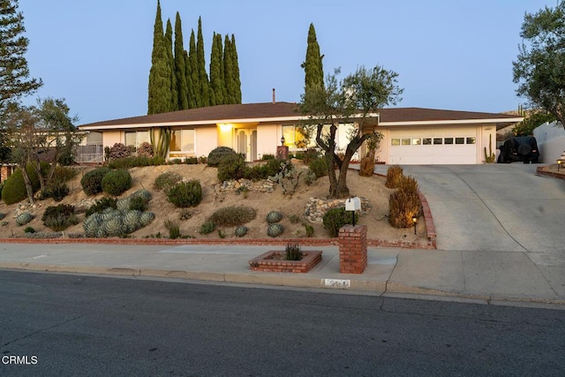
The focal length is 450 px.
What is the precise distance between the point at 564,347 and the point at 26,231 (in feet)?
62.9

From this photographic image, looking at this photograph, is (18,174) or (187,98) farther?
(187,98)

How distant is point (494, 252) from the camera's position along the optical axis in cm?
1029

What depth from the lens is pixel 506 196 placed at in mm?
15086

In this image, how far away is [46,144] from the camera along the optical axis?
2289 cm

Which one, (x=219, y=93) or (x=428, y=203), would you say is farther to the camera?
(x=219, y=93)

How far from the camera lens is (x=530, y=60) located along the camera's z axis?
50.9 ft

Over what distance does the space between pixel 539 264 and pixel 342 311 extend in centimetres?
495

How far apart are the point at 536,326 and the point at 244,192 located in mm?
13352

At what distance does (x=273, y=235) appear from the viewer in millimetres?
14055

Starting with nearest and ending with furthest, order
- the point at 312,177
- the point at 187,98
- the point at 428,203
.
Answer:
the point at 428,203 < the point at 312,177 < the point at 187,98

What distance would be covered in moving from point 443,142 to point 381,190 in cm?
1290

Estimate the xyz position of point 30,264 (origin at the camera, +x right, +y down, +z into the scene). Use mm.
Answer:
(-6954, 2095, 12281)

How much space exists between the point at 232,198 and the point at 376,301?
1146cm

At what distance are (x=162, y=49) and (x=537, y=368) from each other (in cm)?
4221

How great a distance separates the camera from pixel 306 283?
340 inches

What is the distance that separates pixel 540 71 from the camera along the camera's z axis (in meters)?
14.8

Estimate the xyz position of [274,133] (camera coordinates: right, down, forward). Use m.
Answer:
(-0.50, -3.26, 26.55)

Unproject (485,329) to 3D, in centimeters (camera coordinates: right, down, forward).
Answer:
(264, 183, 578)

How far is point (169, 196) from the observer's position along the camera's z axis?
59.8 feet

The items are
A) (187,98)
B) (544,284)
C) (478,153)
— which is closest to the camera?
(544,284)

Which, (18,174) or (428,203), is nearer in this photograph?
(428,203)

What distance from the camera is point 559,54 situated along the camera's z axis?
562 inches
